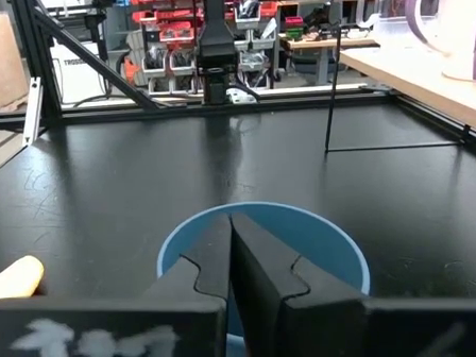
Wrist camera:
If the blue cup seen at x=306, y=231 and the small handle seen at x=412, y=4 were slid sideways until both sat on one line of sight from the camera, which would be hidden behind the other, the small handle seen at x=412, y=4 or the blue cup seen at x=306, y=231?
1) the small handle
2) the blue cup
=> 1
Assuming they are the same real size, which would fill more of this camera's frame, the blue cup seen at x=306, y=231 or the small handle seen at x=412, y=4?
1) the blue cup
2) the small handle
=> 1
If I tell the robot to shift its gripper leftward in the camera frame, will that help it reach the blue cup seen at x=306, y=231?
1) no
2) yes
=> 1
